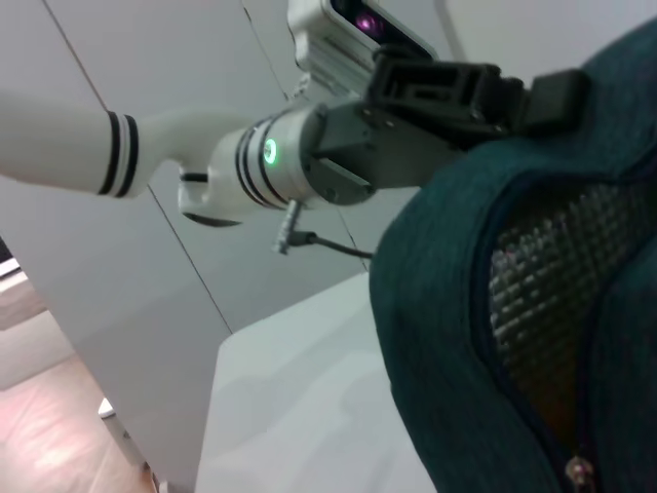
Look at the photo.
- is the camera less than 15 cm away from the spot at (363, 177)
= Nope.
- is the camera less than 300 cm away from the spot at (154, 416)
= Yep.
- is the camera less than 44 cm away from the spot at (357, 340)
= Nope.
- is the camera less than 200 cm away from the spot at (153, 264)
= Yep.
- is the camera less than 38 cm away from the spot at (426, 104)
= Yep.
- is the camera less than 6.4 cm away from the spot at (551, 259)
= Nope.
